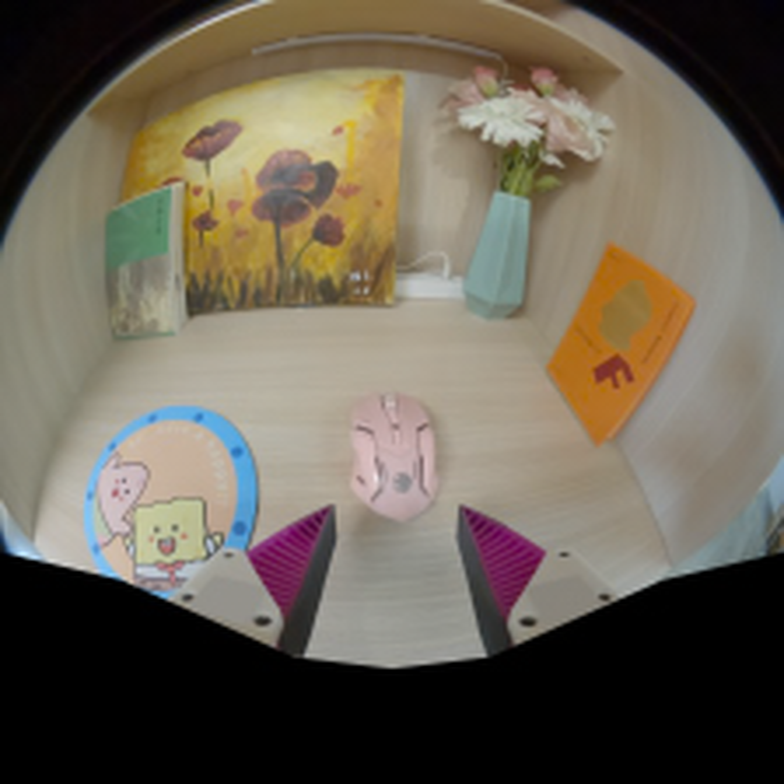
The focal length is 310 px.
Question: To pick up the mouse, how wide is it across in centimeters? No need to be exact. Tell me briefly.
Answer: My estimate is 6 cm.

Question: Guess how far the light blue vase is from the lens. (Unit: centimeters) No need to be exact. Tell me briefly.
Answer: I'd say 40 cm.

